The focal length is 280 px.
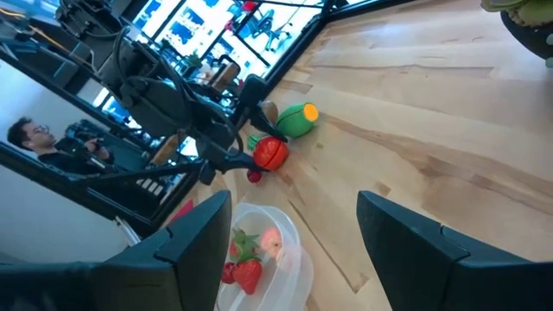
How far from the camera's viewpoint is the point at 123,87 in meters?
0.324

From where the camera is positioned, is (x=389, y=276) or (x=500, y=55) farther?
(x=500, y=55)

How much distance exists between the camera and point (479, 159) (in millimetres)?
218

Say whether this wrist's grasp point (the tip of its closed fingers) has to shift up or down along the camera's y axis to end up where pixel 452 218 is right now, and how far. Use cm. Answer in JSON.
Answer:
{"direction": "down", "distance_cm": 2.9}

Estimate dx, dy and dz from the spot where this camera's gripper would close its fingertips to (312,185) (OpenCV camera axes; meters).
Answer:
(0.037, 0.022, 0.250)

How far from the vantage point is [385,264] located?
3.42 inches

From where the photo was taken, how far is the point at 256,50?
13.512ft

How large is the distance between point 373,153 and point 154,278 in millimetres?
295

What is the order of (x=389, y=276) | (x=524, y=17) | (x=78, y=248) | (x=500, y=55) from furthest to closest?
(x=78, y=248) → (x=500, y=55) → (x=524, y=17) → (x=389, y=276)

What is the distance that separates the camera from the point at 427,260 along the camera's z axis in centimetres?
6.8

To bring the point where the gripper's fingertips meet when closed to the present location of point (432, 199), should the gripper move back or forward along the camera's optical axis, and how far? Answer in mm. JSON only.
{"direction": "forward", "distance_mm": 117}

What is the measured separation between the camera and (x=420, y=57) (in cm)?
35.0

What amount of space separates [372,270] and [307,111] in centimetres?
25.8

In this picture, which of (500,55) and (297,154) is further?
(297,154)

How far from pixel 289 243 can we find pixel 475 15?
1.080 feet

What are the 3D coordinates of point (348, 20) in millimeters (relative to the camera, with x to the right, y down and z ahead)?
(165, -299, 627)

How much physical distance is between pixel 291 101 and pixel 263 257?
352mm

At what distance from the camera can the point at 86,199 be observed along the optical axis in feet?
2.223

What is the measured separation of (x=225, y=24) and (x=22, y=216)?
10.888 feet

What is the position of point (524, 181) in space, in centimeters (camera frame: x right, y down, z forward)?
(16.6, 1.9, 18.5)

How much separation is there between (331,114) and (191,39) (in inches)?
154.85

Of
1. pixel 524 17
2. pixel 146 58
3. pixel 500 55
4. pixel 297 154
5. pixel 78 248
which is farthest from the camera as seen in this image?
pixel 78 248

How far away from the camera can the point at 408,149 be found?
277mm

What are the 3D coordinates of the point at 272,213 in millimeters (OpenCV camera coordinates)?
(-3, 64, 301)

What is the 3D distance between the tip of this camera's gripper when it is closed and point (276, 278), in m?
0.145

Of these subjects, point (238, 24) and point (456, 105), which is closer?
point (456, 105)

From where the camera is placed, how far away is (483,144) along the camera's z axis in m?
0.221
